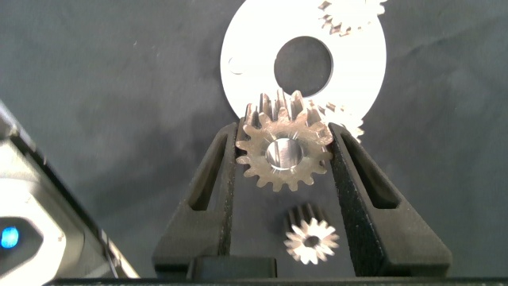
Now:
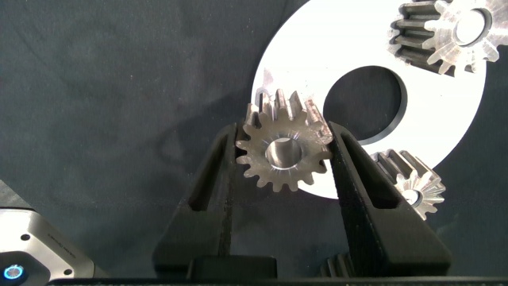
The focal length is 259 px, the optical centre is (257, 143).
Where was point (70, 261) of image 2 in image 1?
[63, 228]
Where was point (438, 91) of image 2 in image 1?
[355, 57]
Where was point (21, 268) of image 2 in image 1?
[17, 232]
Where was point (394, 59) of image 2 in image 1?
[320, 32]
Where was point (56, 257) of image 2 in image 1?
[51, 223]
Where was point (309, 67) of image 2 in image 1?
[262, 36]
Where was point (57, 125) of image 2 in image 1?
[74, 82]
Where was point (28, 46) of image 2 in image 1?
[63, 20]
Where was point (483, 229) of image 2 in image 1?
[412, 179]
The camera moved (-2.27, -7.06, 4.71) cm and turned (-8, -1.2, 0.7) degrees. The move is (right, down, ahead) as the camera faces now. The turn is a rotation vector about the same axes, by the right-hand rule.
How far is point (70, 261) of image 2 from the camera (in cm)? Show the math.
Match in image 1: (63, 228)
Lens distortion: small
Without the rotation = (63, 228) rotated by (8, 1.2, -0.7) degrees = (79, 191)
Parallax in y = 191 - 261 = -70 px
Pixels from centre = 191 - 143 = 48 px
Depth = (focal length * move down - pixels from centre * move ahead) / parallax = (259 * (-7.06) - 48 * 4.71) / (-70) = (-1828.54 - 226.08) / (-70) = -2054.62 / (-70) = 29.4 cm
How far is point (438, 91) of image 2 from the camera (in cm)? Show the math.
Match in image 1: (355, 57)
Lens distortion: small
Without the rotation = (355, 57) rotated by (8, 1.2, -0.7) degrees = (366, 12)
Parallax in y = 12 - 91 = -79 px
Pixels from centre = 12 - 143 = -131 px
Depth = (focal length * move down - pixels from centre * move ahead) / parallax = (259 * (-7.06) - (-131) * 4.71) / (-79) = (-1828.54 - (-617.01)) / (-79) = -1211.53 / (-79) = 15.3 cm
